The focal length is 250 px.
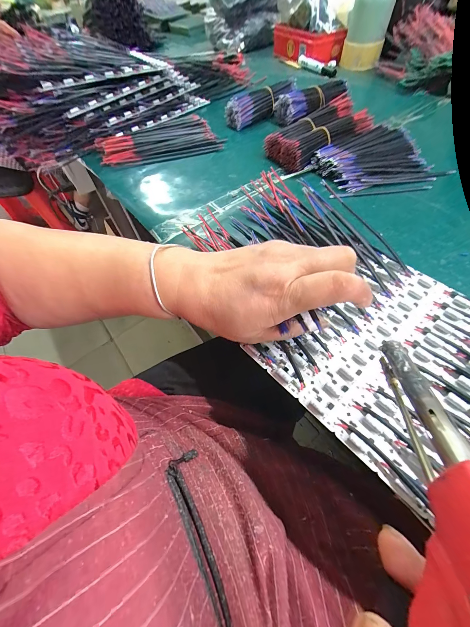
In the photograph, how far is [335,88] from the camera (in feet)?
1.616

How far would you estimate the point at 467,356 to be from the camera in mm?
218

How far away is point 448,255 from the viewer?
289 mm

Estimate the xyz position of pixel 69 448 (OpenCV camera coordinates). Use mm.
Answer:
(-84, 69, 129)

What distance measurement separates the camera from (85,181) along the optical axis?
2.039 ft

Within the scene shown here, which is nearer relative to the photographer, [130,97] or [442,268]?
[442,268]

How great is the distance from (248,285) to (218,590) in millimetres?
202

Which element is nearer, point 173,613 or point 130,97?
point 173,613

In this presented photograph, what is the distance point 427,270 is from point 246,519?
0.309 meters

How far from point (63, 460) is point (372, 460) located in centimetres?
19.4

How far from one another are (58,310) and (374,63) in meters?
0.906

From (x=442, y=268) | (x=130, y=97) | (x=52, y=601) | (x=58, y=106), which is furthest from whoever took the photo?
(x=130, y=97)

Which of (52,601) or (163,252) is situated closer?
(52,601)

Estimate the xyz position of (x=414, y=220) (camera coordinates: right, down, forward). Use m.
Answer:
(0.230, -0.119, 0.324)

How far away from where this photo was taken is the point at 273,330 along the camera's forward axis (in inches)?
7.81

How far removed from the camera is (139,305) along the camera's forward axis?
215 millimetres

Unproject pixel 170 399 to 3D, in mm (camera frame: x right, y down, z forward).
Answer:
(-81, 107, 315)

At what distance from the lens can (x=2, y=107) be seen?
1.341 ft

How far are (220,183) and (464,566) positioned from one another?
44.1 cm

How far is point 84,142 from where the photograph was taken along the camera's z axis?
1.580 ft

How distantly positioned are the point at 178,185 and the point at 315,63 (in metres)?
0.567

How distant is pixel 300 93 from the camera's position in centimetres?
47.4

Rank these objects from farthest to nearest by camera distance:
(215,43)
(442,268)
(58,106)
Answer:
1. (215,43)
2. (58,106)
3. (442,268)
